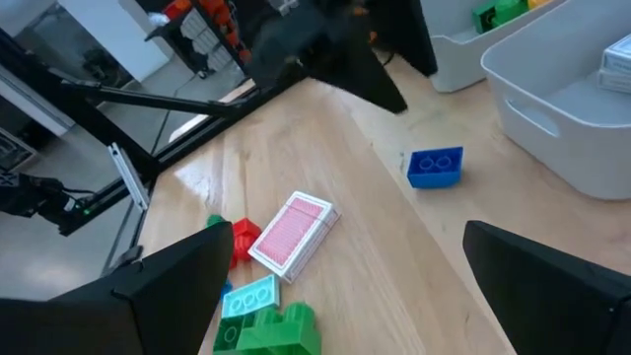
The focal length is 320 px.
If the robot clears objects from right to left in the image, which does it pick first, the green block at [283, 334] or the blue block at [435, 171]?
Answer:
The blue block
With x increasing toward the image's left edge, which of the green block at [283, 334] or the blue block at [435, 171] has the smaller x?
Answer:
The blue block
